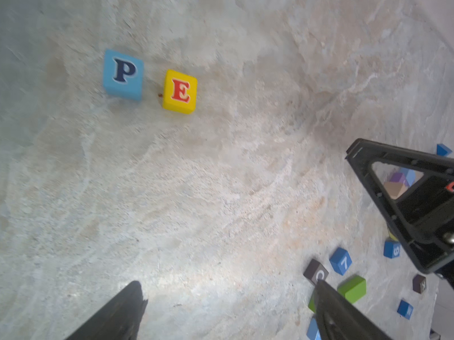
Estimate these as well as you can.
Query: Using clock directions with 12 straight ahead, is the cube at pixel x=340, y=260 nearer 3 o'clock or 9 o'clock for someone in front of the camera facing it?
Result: 9 o'clock
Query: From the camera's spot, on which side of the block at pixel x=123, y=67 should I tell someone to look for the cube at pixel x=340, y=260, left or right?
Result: right
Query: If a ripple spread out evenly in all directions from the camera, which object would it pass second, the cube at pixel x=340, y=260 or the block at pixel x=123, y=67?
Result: the cube
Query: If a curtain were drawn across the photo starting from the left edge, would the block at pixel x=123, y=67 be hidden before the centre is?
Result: yes
